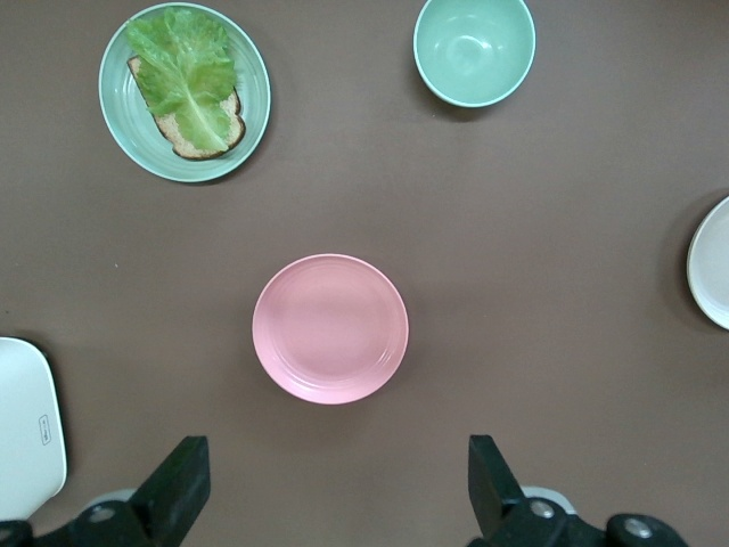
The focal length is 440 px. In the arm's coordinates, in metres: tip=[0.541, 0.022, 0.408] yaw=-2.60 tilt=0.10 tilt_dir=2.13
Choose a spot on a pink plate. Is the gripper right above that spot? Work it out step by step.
Pink plate: at (330, 326)
Spot straight below the gripper: (359, 266)
Error right in the picture ~ -0.040 m
Error up in the picture ~ -0.081 m
Picture right, in the arm's axes = (cos(yaw), sin(yaw)) = (cos(-2.60), sin(-2.60)) = (-0.857, -0.516)
Picture up, in the arm's axes = (-sin(yaw), cos(yaw)) = (0.516, -0.857)
Move = error right * picture right + error up * picture up = -0.040 * (-0.857, -0.516) + (-0.081) * (0.516, -0.857) = (-0.008, 0.090) m
New position = tip + move = (0.541, 0.022) + (-0.008, 0.090) = (0.533, 0.112) m
Distance to move = sqrt((-0.008)**2 + 0.090**2) = 0.090 m
Lined up (within 0.02 m)? 0.090 >= 0.02, so no
